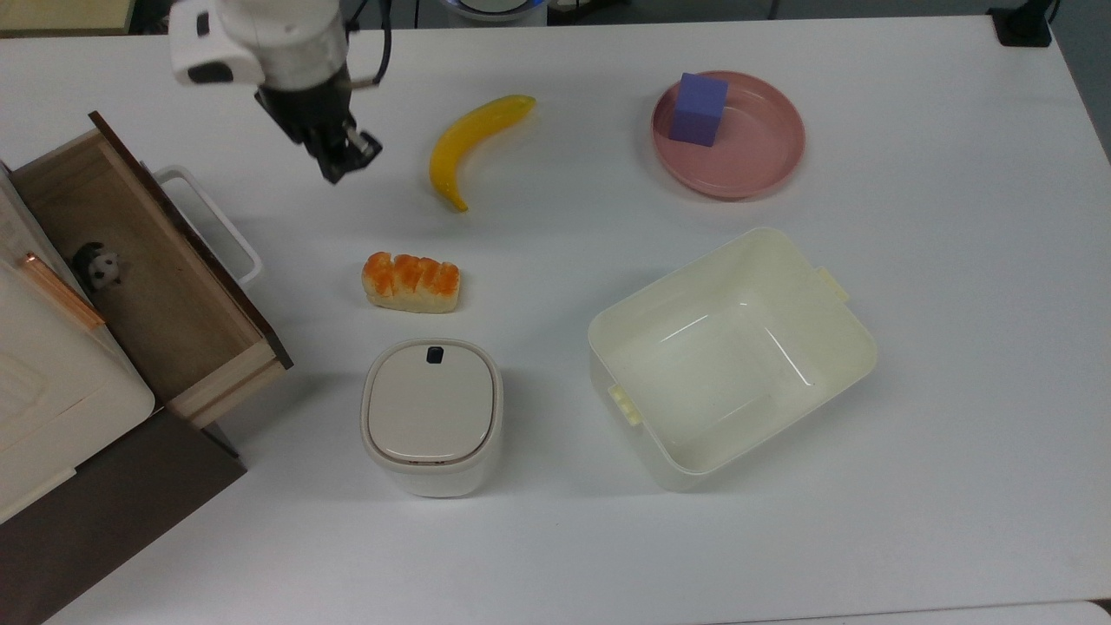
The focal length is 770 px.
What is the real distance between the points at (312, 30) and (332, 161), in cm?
19.5
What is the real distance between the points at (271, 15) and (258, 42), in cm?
2.8
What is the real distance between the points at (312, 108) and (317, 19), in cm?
9.3
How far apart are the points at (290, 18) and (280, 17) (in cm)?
0.7
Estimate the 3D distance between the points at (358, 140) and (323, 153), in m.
0.046
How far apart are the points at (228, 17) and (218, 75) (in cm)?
5.5
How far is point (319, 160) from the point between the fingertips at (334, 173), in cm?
3.5
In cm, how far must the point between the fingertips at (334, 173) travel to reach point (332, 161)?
4.7
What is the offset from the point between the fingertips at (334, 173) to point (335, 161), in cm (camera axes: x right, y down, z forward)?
1.4, -0.3, -4.7
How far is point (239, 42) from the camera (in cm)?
54.9
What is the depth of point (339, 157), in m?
0.720
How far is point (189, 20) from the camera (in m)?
0.573
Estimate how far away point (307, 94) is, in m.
0.607
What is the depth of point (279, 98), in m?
0.610
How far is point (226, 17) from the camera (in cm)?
53.7
